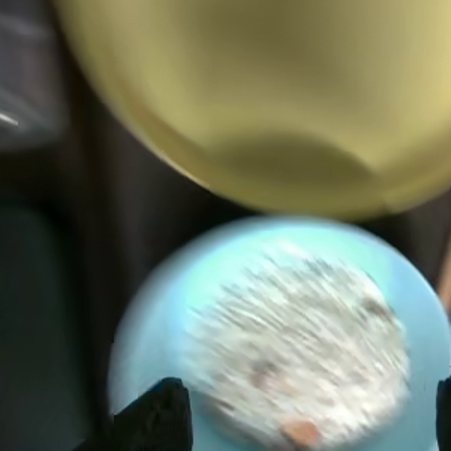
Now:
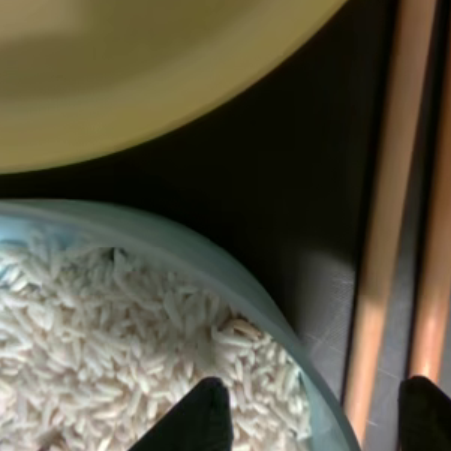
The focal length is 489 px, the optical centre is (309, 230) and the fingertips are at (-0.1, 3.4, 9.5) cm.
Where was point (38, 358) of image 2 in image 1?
[268, 319]
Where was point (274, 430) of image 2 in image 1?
[394, 372]
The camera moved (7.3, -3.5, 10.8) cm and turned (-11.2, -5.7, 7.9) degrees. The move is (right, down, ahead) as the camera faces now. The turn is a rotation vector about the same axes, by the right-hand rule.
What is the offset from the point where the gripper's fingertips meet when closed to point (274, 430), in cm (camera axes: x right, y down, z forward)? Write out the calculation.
In image 1: (394, 372)
Lens distortion: small
Corrected for the turn = (394, 372) rotated by (11.2, 5.7, -7.9) degrees = (454, 259)
Disparity in x = 454 - 274 = 180 px
Pixels from centre = 454 - 309 = 145 px
Depth = (focal length × move right - pixels from centre × move ahead) / disparity = (489 × 7.3 - 145 × 10.8) / 180 = (3569.7 - 1566) / 180 = 2003.7 / 180 = 11.1 cm
Right of the camera = (x - centre x) × depth / focal length = (274 - 309) × 11.1 / 489 = -0.8 cm
Down from the camera = (y - centre y) × depth / focal length = (430 - 230) × 11.1 / 489 = 4.5 cm
Offset = (right, down, depth) - fingertips = (-0.8, 4.5, 11.1) - (-0.1, 3.4, 9.5) = (-0.7, 1.1, 1.6) cm
Between the fingers? maybe
